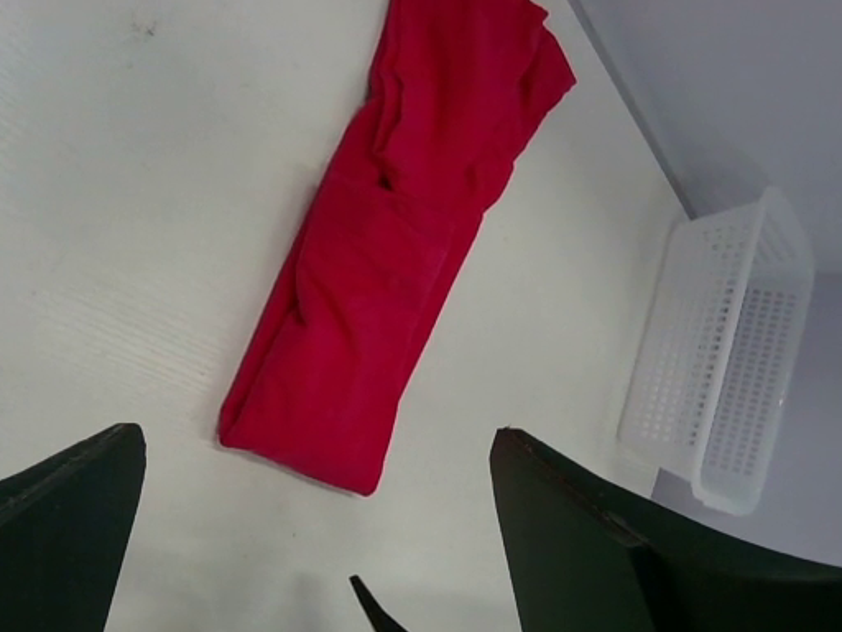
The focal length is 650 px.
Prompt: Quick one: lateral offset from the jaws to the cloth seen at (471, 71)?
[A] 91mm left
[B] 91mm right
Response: B

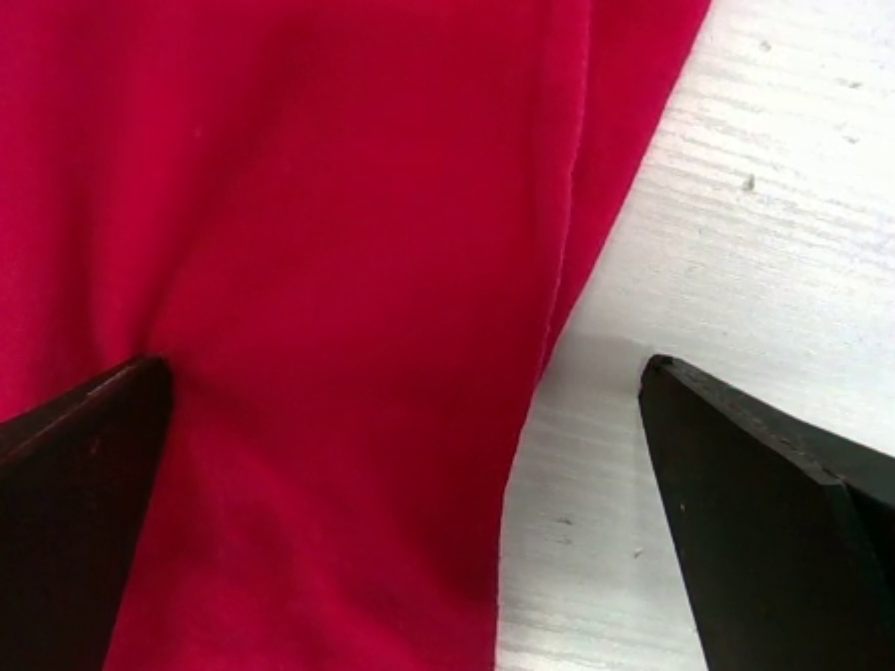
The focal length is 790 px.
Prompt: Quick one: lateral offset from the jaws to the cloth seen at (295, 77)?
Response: 19mm left

